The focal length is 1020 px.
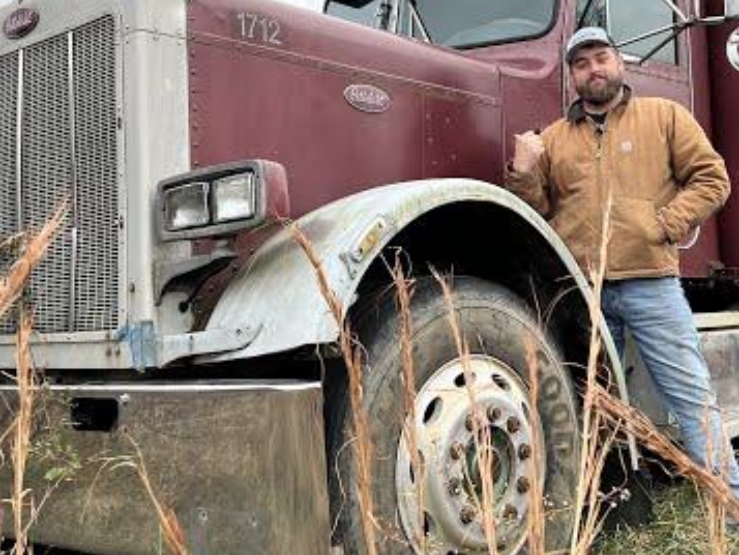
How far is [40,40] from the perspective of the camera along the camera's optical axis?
136 inches

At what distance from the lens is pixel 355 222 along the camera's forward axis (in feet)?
9.71

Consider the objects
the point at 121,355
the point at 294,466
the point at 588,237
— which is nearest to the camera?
the point at 294,466

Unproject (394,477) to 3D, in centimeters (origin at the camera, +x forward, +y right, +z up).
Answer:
(294, 7, -57)

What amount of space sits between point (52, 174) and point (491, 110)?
1.78 meters

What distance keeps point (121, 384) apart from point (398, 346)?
82cm

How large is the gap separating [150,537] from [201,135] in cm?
122

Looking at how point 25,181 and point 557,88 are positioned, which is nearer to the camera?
point 25,181

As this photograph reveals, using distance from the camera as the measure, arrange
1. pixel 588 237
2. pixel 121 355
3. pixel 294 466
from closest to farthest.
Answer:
pixel 294 466 < pixel 121 355 < pixel 588 237

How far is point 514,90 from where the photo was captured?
4314 millimetres

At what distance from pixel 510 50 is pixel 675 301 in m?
1.38

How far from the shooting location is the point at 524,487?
3245 millimetres

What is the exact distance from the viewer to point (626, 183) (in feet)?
12.8

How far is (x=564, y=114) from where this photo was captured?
448cm

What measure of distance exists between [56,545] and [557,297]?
1797 millimetres

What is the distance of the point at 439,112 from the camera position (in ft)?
13.1

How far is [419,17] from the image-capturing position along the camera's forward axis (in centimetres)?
468

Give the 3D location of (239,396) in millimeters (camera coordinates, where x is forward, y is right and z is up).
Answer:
(2683, -333, -304)

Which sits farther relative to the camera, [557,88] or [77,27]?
[557,88]

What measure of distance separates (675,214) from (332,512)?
1765mm

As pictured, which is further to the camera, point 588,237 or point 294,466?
point 588,237

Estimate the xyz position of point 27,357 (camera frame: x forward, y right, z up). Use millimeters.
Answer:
(1873, -604, -139)

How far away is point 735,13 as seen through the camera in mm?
3942
